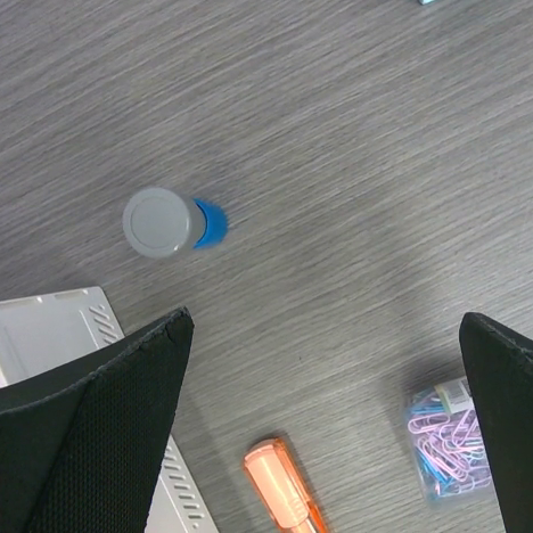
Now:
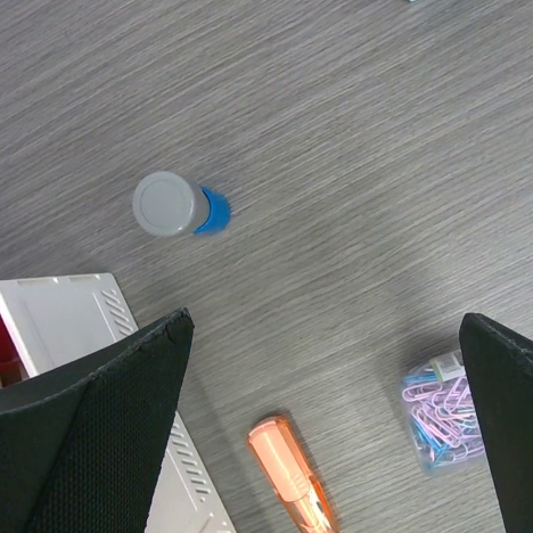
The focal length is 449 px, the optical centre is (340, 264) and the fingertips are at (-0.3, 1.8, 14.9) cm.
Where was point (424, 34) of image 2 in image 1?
[436, 40]
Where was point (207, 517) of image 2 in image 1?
out of view
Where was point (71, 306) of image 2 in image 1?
[55, 327]
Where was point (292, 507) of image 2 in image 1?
out of view
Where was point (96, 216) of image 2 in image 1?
[84, 226]
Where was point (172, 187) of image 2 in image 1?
[165, 204]
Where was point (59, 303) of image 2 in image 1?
[43, 324]
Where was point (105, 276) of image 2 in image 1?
[93, 290]
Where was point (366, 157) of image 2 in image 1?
[372, 170]
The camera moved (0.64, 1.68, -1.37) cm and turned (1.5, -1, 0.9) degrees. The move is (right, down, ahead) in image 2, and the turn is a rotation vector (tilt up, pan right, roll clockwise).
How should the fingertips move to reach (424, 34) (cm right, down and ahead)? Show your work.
In image 1: (436, 40)
Lens distortion: small
With the camera's turn undone = (436, 40) rotated by (-1.5, 1, -0.9) degrees = (440, 52)
Parallax in y = 52 − 34 = 18 px
Pixels from centre = 52 − 264 = -212 px
Depth = (focal length × move down − pixels from centre × move ahead) / parallax = (449 × 1.68 − (-212) × (-1.37)) / 18 = (754.32 − 290.44) / 18 = 463.88 / 18 = 25.8 cm
Right of the camera = (x − centre x) × depth / focal length = (424 − 340) × 25.8 / 449 = 4.8 cm
Down from the camera = (y − centre y) × depth / focal length = (34 − 264) × 25.8 / 449 = -13.2 cm
From the fingertips = (right, down, depth) − fingertips = (4.8, -13.2, 25.8) − (-0.3, 1.8, 14.9) = (5.1, -15.0, 10.9) cm
Between the fingers? no
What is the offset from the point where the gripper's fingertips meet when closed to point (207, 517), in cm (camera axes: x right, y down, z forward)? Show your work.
In image 1: out of view, so can't triangulate
Depth by eye ≈ 26.2 cm
Right of the camera ≈ -7.8 cm
Down from the camera ≈ 15.0 cm
From the fingertips = (right, down, depth) − fingertips = (-7.8, 15.0, 26.2) − (-0.3, 1.8, 14.9) = (-7.5, 13.2, 11.3) cm
Between the fingers? no
